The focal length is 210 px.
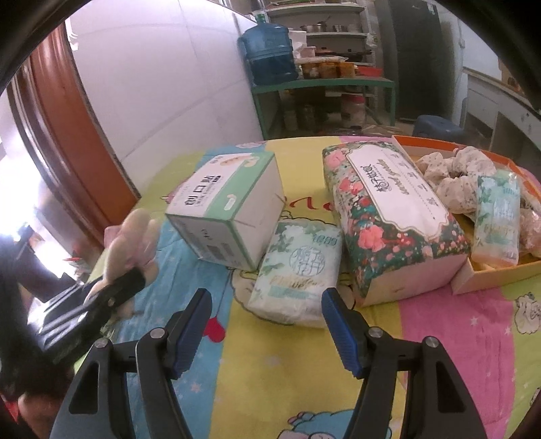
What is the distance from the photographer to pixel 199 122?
0.543 metres

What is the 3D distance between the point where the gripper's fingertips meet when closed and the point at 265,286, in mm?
9

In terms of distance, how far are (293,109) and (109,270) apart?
6.332 ft

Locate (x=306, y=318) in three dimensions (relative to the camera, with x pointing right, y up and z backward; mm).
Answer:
(24, -51, -120)

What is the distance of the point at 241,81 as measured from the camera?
826 millimetres

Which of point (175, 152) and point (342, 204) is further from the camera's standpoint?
point (175, 152)

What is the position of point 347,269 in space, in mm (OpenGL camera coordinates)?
(63, -27, -155)

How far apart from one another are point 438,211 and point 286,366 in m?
0.146

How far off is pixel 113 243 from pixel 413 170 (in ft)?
0.796

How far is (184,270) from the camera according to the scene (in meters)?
0.196

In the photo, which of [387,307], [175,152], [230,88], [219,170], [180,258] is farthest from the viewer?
[230,88]

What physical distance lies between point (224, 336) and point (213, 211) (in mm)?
95

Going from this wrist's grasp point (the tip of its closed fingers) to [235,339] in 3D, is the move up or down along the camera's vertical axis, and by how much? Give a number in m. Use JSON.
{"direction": "down", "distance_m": 0.041}

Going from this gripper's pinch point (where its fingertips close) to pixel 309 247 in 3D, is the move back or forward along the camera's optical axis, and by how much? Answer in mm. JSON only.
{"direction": "forward", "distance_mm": 20}

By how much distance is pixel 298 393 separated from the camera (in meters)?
0.106

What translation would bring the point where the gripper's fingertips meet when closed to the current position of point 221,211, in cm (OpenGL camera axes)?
(-3.2, 5.2, -0.7)

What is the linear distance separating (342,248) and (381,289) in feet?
0.154

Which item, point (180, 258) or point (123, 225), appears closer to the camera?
point (123, 225)

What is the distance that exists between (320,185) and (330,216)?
56mm

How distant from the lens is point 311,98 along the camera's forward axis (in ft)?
5.191

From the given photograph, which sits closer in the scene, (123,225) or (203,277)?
(123,225)

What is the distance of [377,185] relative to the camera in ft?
0.425

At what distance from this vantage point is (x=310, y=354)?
123mm

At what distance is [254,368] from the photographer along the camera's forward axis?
12.3 centimetres

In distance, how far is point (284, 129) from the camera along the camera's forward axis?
1.714 metres

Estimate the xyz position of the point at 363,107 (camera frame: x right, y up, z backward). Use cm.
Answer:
(79.2, 106.4, -134.6)

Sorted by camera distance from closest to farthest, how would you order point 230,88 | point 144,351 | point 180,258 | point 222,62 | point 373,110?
point 144,351 < point 180,258 < point 222,62 < point 230,88 < point 373,110
